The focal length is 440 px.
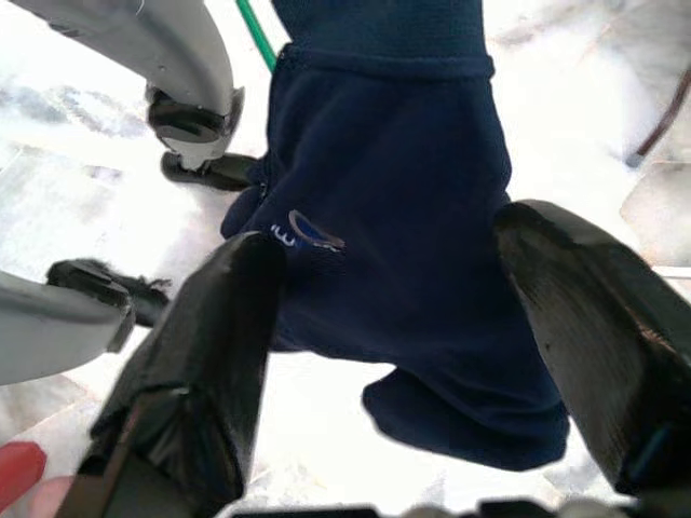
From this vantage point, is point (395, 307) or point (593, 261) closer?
point (593, 261)

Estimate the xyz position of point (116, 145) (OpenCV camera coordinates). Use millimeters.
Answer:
(-401, -189, 754)

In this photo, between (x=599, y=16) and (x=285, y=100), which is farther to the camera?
(x=599, y=16)

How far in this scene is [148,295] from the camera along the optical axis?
710mm

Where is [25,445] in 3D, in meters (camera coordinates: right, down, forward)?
(-0.503, 0.300, 0.679)

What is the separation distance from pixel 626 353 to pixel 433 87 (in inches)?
2.53

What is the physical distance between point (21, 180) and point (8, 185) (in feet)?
0.067

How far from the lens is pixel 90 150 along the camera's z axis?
29.42 inches

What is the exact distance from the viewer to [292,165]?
0.122 m

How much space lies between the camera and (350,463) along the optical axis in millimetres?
770

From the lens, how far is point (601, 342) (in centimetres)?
6.6

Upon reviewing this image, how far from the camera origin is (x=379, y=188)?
10.4 cm

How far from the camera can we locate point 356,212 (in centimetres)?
10.8

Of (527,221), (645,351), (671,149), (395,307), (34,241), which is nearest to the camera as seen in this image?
(645,351)

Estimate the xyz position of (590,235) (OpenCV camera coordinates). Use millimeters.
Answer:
(43, -3, 77)

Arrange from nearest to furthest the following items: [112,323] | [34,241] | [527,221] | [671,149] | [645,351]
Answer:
[645,351], [527,221], [112,323], [34,241], [671,149]

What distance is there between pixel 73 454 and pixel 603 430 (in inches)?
33.34

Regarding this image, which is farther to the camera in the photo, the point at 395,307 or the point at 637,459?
the point at 395,307

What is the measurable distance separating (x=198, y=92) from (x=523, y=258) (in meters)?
0.390

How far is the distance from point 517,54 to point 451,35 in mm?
972

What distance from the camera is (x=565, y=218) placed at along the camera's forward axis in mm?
84

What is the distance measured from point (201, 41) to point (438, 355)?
34.5 cm

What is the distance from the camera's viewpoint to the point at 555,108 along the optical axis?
0.921 m
